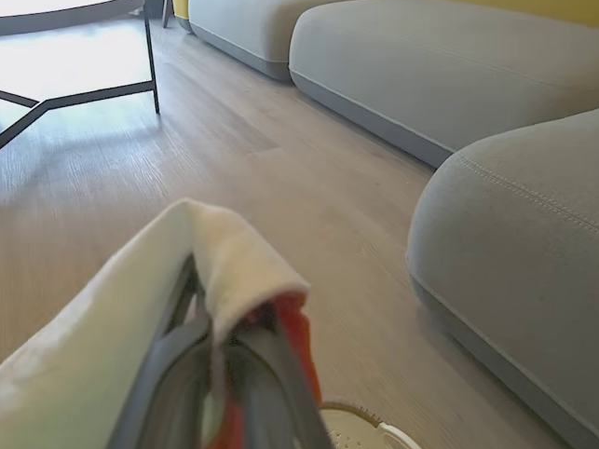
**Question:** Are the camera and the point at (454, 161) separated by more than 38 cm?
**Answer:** yes

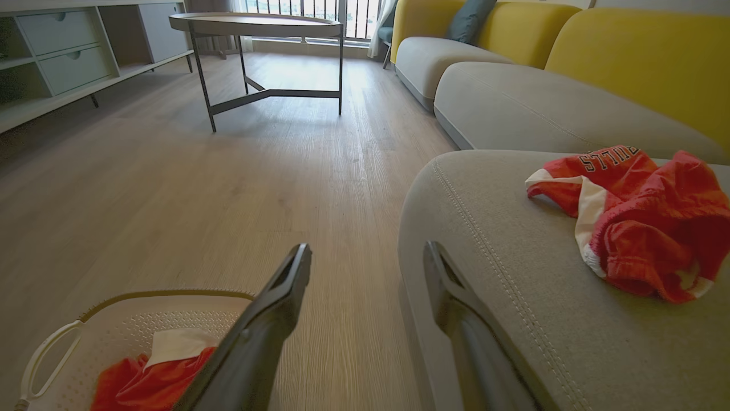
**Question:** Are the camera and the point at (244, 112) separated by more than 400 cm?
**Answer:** no

